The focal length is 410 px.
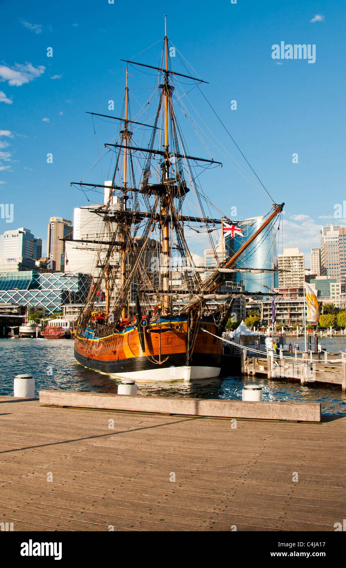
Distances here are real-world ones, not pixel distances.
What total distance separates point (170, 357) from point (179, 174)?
60.1ft

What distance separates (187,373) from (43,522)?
90.3 feet

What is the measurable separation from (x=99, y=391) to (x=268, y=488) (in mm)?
24617

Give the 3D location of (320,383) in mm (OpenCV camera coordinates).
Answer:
(11448, 7680, 31609)

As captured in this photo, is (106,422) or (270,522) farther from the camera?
(106,422)

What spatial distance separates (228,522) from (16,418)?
6.98 m

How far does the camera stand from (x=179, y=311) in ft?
107

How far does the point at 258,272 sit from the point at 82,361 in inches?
1054

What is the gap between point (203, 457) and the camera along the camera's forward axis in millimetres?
6930

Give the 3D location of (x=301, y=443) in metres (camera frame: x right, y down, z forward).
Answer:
(2.41, 3.01, 7.67)

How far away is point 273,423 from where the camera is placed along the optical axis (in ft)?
30.3

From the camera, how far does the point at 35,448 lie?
24.7 feet

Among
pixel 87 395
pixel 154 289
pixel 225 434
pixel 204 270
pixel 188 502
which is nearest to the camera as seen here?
pixel 188 502

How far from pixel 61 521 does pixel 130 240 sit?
4552cm

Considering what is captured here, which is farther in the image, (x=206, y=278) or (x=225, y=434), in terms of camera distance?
(x=206, y=278)

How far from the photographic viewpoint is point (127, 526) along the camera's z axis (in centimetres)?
457

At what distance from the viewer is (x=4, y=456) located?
7062mm

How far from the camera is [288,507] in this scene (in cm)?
501

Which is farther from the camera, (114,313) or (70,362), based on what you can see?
(70,362)

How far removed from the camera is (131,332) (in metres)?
33.5

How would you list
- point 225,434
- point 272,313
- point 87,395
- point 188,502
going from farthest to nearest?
point 272,313
point 87,395
point 225,434
point 188,502

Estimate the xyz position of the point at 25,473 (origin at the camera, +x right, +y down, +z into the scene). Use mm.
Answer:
(-2264, 2909, 6250)
